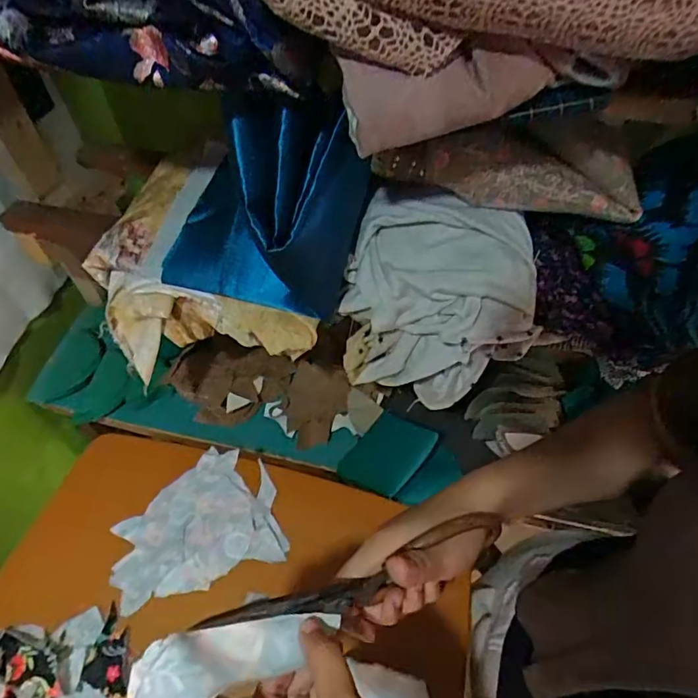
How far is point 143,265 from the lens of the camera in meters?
0.507

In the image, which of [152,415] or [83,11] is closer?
[83,11]

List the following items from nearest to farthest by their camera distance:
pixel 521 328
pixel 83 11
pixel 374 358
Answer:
pixel 83 11 < pixel 521 328 < pixel 374 358

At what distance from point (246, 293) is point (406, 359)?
17.4 centimetres

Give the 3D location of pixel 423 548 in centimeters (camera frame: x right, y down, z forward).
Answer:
(4.3, 11.5, 28.9)

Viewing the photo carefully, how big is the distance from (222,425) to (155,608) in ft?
0.904

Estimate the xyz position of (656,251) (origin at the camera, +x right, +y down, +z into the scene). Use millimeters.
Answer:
(285, -91, 465)

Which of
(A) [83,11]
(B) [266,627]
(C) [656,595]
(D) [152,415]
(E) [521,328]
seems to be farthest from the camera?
(D) [152,415]

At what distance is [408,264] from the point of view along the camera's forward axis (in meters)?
0.469

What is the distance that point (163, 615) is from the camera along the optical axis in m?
0.495

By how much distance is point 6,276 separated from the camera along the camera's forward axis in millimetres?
756

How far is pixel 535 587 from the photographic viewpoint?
13.92 inches

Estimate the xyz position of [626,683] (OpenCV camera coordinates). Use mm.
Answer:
(128, 154, 231)

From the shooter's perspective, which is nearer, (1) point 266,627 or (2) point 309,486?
(1) point 266,627

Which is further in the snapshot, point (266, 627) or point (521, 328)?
point (521, 328)

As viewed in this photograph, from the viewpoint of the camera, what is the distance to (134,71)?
0.351 metres

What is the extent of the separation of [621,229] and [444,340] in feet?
0.667

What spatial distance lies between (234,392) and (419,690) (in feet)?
1.485

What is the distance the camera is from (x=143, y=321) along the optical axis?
54.5cm

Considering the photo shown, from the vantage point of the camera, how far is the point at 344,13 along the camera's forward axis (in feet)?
0.968

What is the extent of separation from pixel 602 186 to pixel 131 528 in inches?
22.97

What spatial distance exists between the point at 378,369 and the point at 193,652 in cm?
32.5

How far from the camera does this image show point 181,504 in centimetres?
56.0
